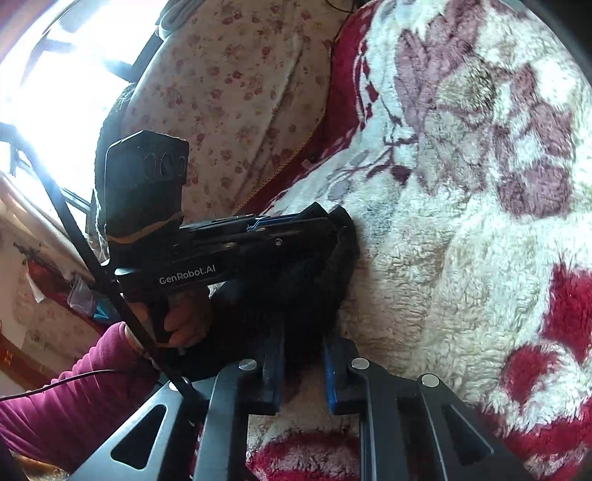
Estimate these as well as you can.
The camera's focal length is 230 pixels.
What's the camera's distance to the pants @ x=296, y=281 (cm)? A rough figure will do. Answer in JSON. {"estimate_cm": 13}
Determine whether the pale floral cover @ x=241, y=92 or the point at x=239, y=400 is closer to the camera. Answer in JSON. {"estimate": "point at x=239, y=400"}
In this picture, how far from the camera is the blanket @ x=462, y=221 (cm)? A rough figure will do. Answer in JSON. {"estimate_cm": 10}
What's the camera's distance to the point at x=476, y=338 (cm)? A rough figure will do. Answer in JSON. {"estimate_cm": 7}
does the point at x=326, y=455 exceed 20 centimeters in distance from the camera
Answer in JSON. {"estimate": false}
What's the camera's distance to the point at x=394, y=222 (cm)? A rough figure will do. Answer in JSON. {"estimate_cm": 14}
